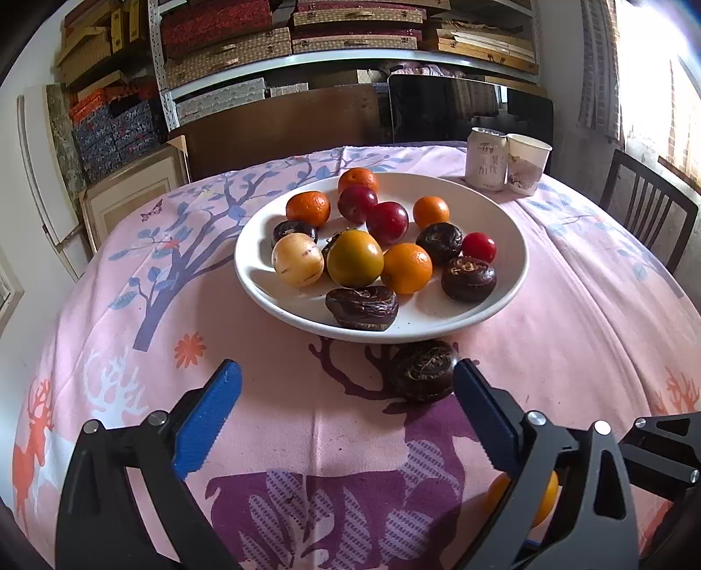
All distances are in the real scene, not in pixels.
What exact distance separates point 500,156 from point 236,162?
1.002 metres

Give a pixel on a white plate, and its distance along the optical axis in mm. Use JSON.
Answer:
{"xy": [513, 285], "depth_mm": 156}

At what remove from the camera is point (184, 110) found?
803 mm

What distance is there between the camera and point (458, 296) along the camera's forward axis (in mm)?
178

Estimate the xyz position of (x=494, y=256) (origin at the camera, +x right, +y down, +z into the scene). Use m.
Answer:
(0.122, -0.027, 0.198)

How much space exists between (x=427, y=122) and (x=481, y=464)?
1165 mm

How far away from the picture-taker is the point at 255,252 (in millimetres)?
224

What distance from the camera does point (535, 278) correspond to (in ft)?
0.675

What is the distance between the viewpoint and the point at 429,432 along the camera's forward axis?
0.129 metres

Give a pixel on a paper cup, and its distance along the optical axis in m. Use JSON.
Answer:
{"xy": [528, 165], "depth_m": 0.293}

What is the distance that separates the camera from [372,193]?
0.861 feet

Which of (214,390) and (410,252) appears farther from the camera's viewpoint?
(410,252)

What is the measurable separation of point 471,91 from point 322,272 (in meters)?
1.209

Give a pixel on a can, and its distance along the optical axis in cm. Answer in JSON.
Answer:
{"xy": [486, 160], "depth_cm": 31.2}

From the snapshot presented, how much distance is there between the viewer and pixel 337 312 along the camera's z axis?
157 millimetres

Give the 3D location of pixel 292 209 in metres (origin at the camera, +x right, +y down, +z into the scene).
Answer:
(-0.053, -0.077, 0.253)

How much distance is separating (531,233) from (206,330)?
13.72 inches

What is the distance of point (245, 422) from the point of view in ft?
0.459

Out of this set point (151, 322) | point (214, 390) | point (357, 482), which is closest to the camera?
point (214, 390)

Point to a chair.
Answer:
(649, 215)

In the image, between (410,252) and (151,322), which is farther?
(151,322)
